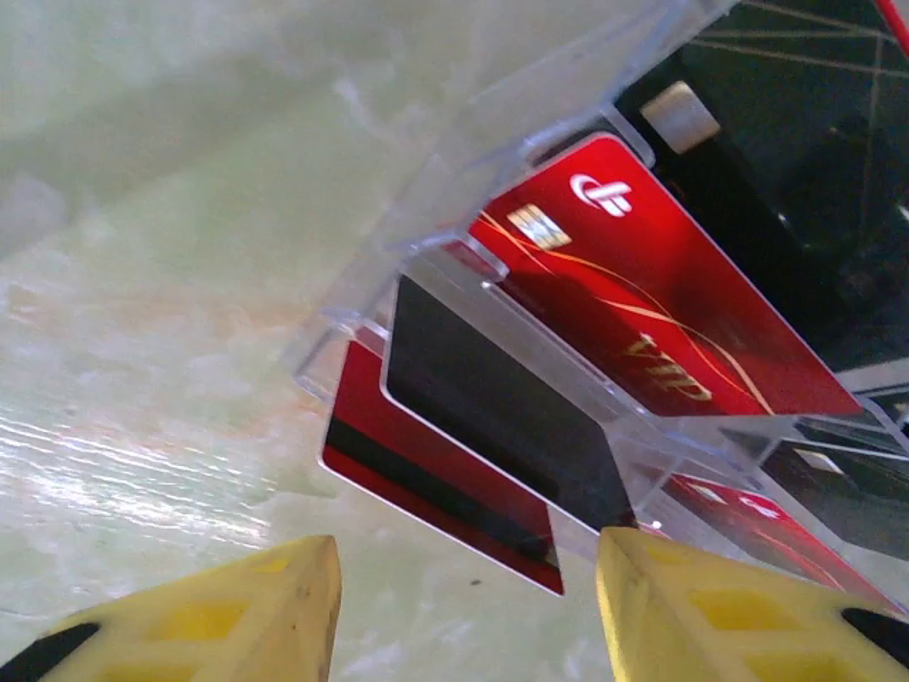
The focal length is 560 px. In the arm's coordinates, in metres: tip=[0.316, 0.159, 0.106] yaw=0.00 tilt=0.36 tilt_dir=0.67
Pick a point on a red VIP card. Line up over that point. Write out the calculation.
Red VIP card: at (379, 448)
Where the gripper would land: (399, 428)
Offset right in the image ≈ -0.007 m
Offset up in the image ≈ -0.002 m
Image right, in the arm's axes = (cos(yaw), sin(yaw)) = (cos(0.00), sin(0.00)) = (1.000, 0.000)
Image up, in the arm's axes = (-sin(yaw), cos(yaw)) = (0.000, 1.000)
Move = offset right * image right + offset up * image up = -0.007 * (1.000, 0.000) + (-0.002) * (0.000, 1.000) = (-0.007, -0.002) m
Target = tip + move = (0.316, 0.159) + (-0.007, -0.002) = (0.309, 0.157) m
Length of the move = sqrt((-0.007)^2 + (-0.002)^2) = 0.007 m
Lined up before moving (within 0.02 m)? 0.007 < 0.02, so yes
